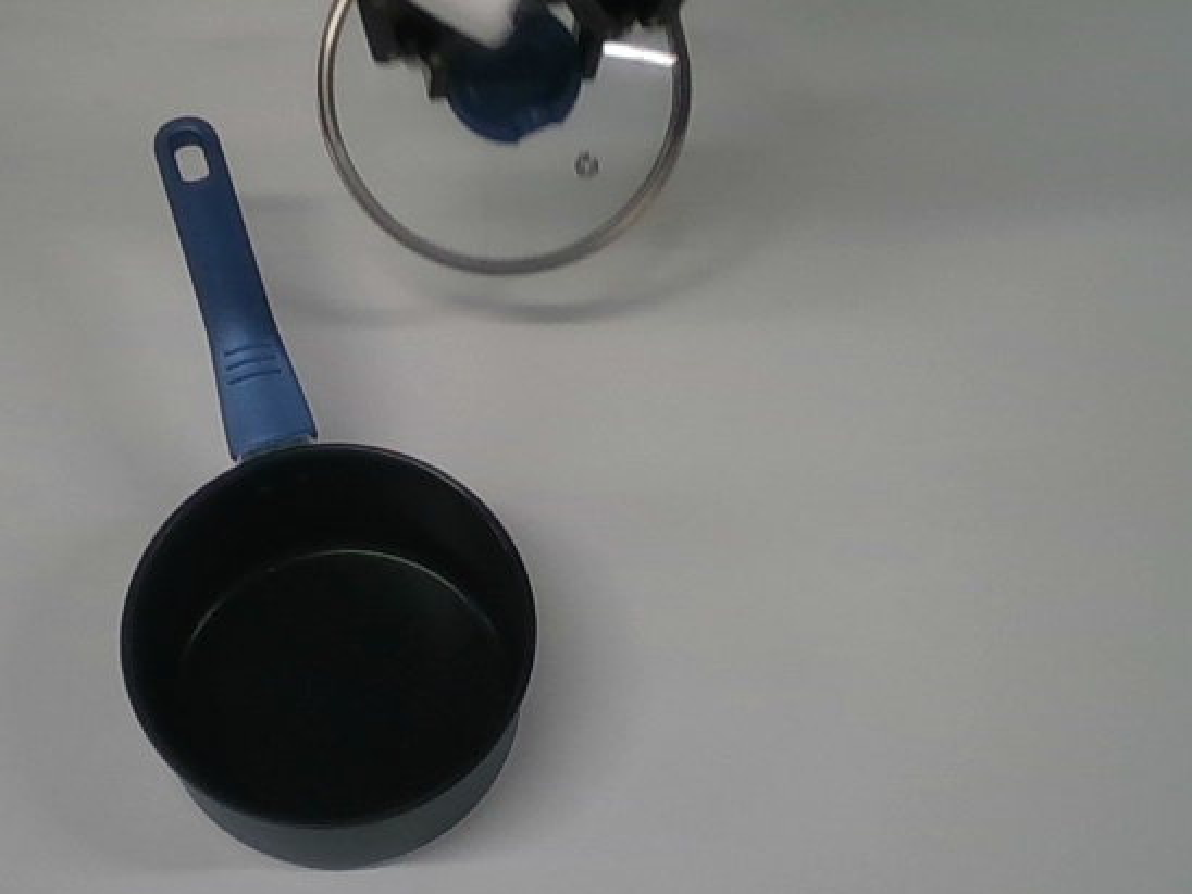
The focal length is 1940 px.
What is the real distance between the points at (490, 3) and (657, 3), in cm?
17.9
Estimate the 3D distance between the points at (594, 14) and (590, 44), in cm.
3.8
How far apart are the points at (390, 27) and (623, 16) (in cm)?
10.3
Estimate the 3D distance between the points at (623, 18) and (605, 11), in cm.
3.1
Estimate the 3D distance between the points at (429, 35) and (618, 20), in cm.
7.9
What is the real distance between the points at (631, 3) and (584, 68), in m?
0.045
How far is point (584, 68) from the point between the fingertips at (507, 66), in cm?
3.4
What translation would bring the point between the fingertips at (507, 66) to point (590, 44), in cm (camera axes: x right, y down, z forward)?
3.5, -0.2, -2.9
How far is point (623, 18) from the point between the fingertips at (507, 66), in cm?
6.3
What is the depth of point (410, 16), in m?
0.787
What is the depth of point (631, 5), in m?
0.798
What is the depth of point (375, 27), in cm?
76.2
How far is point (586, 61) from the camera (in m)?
0.830
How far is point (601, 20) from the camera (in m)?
0.793
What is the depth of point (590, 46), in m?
0.818
